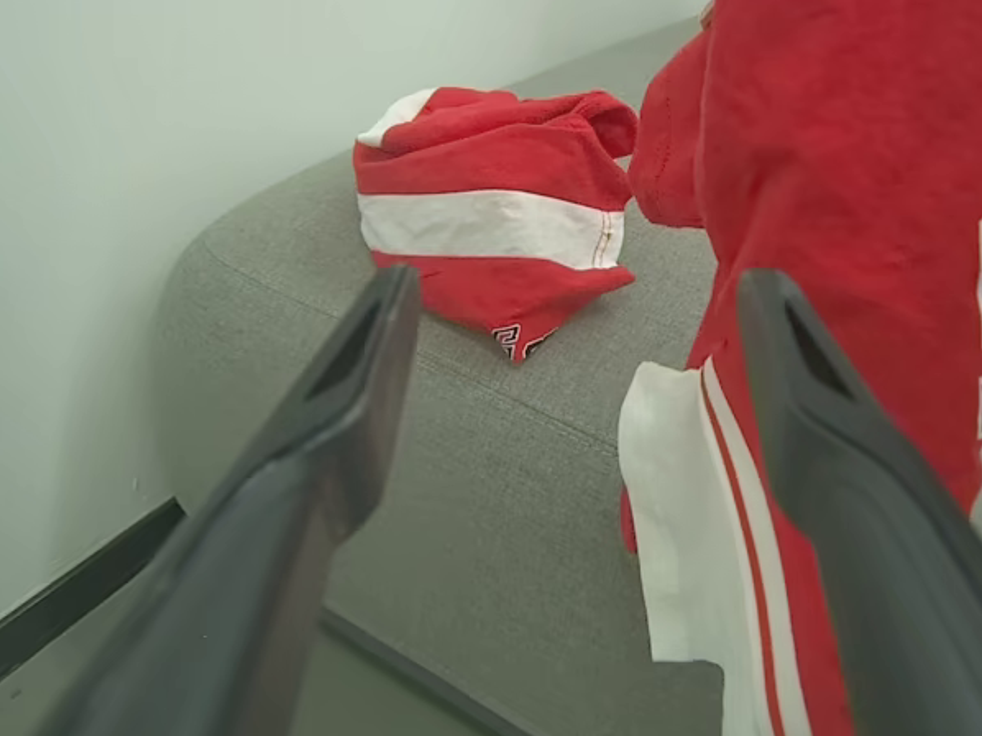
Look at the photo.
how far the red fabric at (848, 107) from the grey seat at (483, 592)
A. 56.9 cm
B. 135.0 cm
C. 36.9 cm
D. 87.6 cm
C
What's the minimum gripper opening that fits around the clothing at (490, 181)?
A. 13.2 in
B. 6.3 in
B
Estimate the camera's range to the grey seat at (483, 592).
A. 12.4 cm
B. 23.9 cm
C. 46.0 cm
C
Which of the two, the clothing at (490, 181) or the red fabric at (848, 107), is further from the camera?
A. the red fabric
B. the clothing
B
